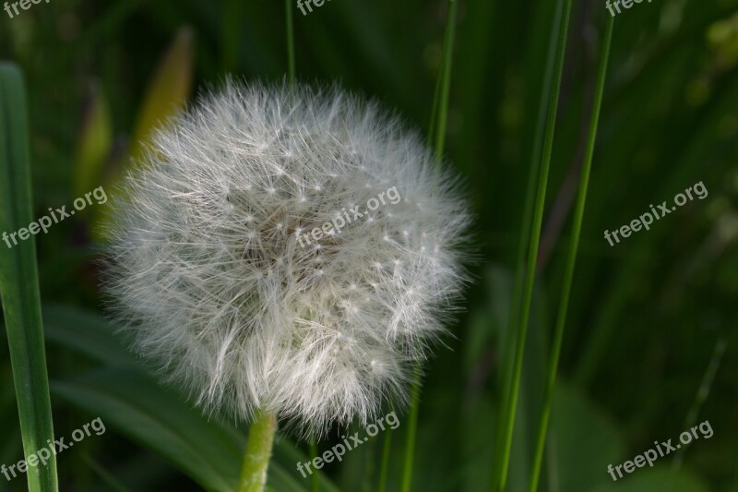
The white fluffy seed ball width?
[A] 4.4 centimetres
[B] 9.6 centimetres
A
